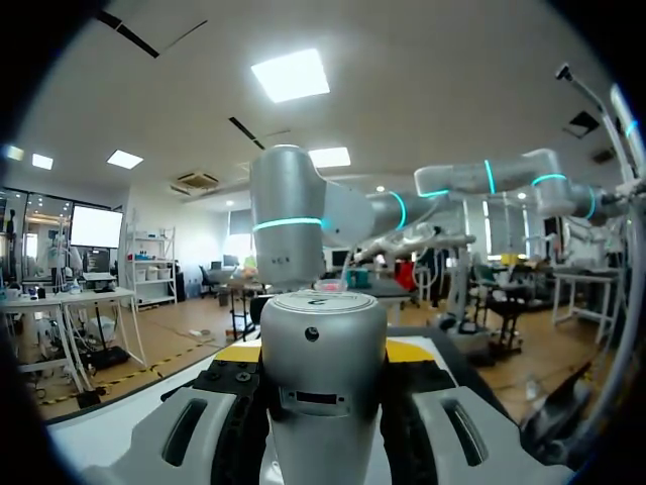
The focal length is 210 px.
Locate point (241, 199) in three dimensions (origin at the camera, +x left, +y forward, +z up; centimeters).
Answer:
(208.4, 478.2, 121.7)

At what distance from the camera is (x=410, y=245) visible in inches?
60.84

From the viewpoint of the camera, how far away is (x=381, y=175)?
3.764 meters

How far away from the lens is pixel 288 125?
7.494ft

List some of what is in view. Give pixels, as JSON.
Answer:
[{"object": "probe", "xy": [324, 363]}]

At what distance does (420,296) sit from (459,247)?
106.27 inches

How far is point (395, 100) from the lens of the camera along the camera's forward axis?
1777mm

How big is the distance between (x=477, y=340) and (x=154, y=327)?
4025mm

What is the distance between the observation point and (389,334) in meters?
0.668

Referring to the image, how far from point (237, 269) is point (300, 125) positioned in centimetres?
187.3

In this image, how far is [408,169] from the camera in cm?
353.4

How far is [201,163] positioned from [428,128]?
3.465 metres

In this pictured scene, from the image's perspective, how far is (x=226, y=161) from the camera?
9.881 ft

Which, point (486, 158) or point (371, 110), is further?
point (486, 158)

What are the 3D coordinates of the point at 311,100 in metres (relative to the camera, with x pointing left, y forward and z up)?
(0.173, 1.830, 1.555)

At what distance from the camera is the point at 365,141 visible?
2720mm

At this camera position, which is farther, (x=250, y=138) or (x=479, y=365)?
(x=250, y=138)

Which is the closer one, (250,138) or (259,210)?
(259,210)
